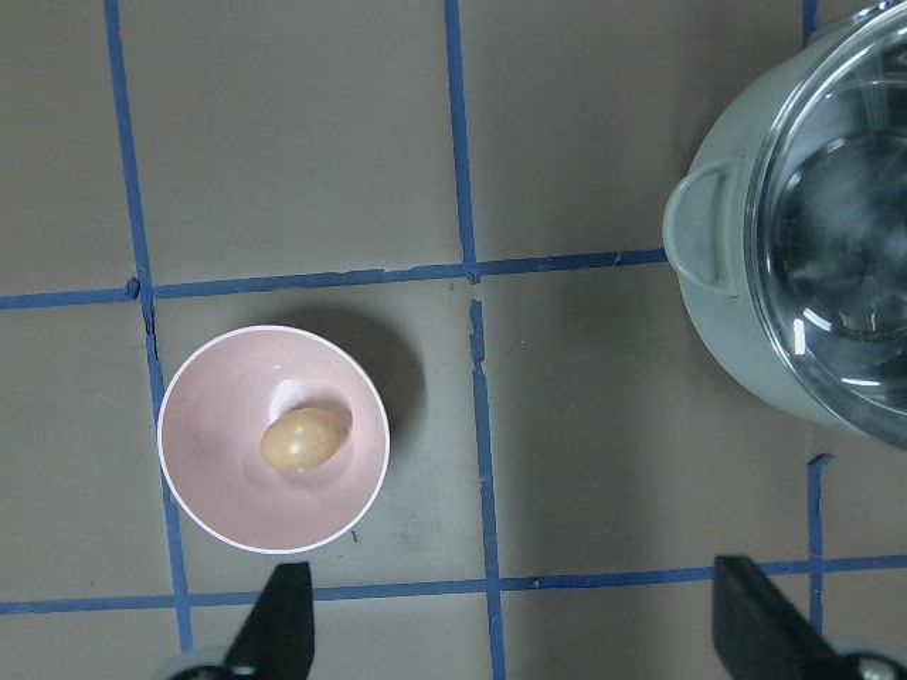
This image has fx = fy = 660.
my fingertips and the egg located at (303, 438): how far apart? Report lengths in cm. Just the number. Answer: 31
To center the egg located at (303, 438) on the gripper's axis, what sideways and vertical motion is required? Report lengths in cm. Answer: 12 to the left, 4 down
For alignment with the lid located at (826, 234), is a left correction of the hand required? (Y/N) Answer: N
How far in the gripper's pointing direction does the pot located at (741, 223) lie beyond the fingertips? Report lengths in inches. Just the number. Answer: 7
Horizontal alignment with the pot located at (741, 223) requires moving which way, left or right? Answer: right
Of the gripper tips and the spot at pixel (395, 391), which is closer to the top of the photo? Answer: the spot at pixel (395, 391)
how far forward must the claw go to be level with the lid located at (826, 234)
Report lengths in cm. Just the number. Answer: 27
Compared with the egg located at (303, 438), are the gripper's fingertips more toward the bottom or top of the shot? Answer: bottom
